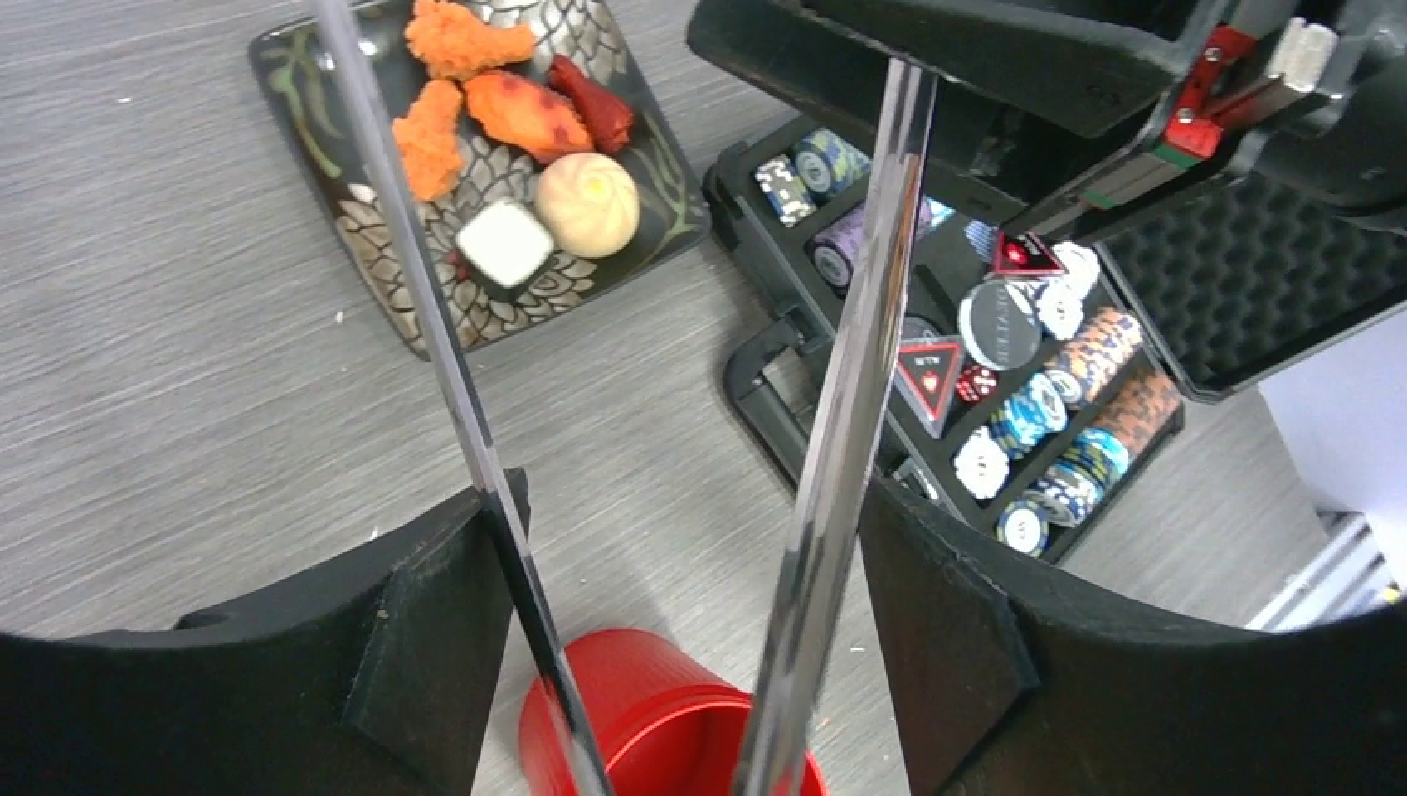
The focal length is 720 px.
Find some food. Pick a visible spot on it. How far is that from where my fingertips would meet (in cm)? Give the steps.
Where the fingertips would meet: at (691, 489), depth ≈ 14.9 cm
Food: at (588, 194), depth ≈ 38.7 cm
Forward = object depth − fingertip depth = 38.7 − 14.9 = 23.8 cm
Right of the fingertips ≈ -6.0 cm
Down from the fingertips ≈ -13.0 cm
Total distance = √(forward² + right² + down²) = √(23.8² + (-6.0)² + (-13.0)²) = 27.8 cm
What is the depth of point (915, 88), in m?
0.136
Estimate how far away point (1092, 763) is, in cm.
6.4
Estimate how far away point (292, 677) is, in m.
0.066
